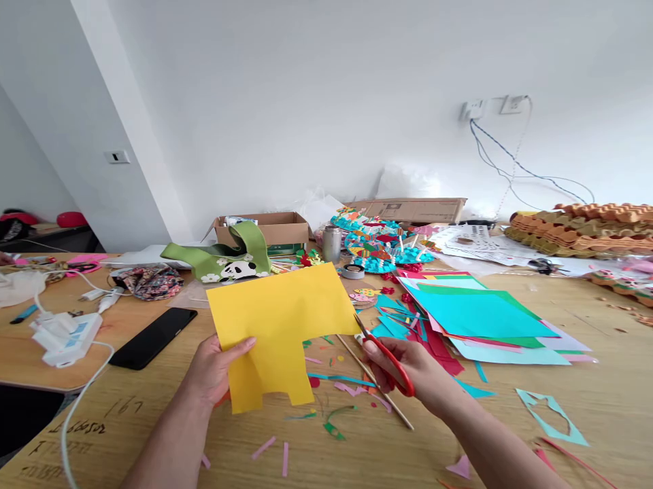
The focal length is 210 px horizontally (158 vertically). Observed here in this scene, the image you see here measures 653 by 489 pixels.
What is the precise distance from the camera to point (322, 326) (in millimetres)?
311

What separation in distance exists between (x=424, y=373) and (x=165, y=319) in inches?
20.51

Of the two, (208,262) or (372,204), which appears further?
(372,204)

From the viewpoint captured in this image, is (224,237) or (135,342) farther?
(224,237)

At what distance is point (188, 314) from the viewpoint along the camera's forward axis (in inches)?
18.27

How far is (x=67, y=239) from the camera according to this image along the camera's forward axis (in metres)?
1.22

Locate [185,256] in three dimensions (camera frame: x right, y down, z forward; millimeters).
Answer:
(-345, 37, 470)

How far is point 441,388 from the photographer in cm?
24.4

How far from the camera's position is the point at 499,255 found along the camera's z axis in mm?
889

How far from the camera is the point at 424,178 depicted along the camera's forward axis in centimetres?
101.5

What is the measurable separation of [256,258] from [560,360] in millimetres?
652

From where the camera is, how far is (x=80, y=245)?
1.29 meters

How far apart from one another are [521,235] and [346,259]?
2.576 ft

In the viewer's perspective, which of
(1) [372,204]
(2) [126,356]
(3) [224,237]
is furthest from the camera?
(1) [372,204]

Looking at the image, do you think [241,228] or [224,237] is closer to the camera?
[241,228]

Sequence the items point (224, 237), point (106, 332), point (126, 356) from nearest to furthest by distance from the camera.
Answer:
point (126, 356)
point (106, 332)
point (224, 237)

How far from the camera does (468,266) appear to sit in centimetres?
79.2

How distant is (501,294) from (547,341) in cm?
16.5

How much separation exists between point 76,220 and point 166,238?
0.67m

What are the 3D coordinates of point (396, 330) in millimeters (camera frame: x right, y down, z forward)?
(140, 238, 477)

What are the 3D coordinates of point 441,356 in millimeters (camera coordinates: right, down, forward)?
(201, 268, 425)

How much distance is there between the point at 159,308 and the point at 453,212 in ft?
3.52

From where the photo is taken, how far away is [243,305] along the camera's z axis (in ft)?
1.04
